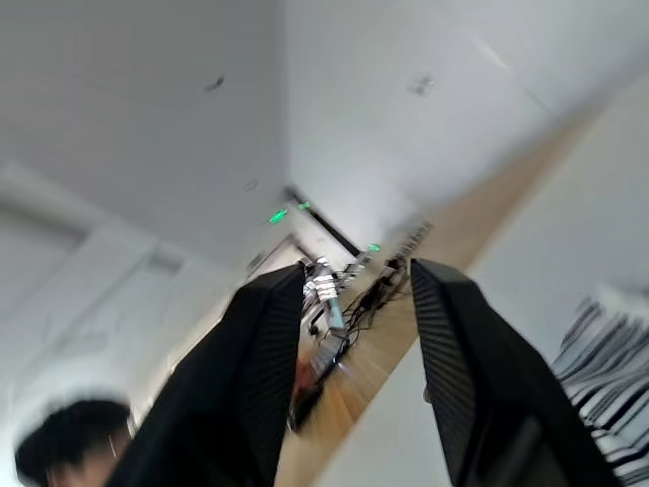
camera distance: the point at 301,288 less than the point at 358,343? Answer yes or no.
Yes.
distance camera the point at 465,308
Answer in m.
0.068 m.
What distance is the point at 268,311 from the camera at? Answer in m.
0.069 m.
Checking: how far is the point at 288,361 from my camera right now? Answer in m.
0.080 m.
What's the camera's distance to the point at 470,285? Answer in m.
0.075 m.
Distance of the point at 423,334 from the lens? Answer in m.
0.085 m.
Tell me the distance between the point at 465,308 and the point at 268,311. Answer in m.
0.044 m.
